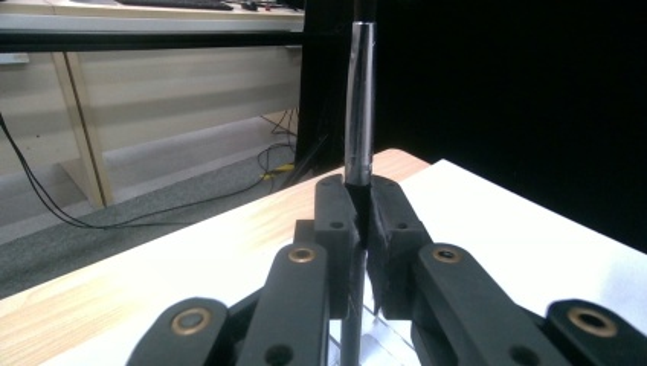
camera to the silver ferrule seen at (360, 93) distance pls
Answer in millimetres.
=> 90 mm
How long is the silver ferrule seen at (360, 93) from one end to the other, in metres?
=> 0.044 m
